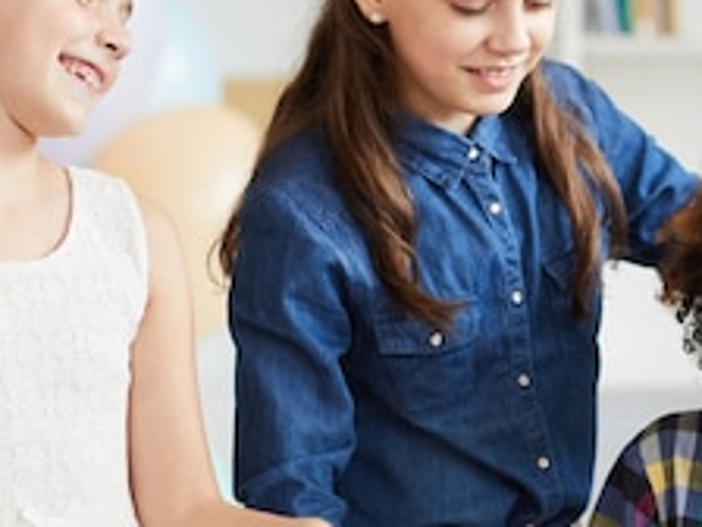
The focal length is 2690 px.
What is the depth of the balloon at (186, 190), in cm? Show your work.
Opposite edges: (197, 106), (198, 335)
Physical size ≈ 28.7 cm
Size in pixels = √((198 − 197)² + (335 − 106)²) = 229 px
Depth = focal length × physical size / size in pixels = 2690 × 28.7 / 229 = 337.1 cm
